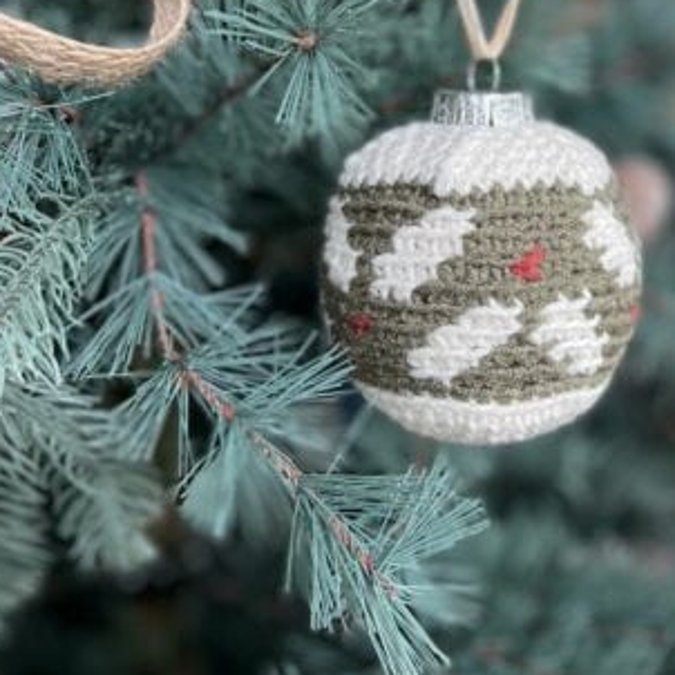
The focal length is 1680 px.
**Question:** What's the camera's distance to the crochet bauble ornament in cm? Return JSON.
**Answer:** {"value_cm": 40.2}

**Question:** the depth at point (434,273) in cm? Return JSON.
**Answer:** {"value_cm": 40.3}

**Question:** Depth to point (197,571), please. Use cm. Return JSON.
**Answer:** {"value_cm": 62.7}

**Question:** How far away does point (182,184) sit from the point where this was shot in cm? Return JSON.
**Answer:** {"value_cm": 45.1}

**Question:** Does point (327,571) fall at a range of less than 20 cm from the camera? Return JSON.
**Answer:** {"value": false}

